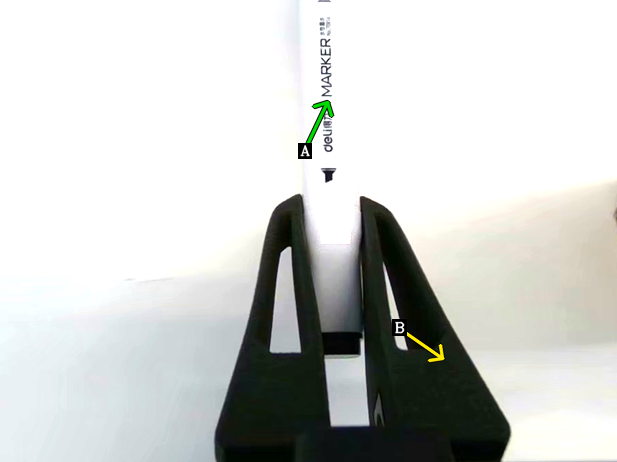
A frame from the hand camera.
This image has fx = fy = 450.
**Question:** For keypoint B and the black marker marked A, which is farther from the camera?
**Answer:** the black marker marked A

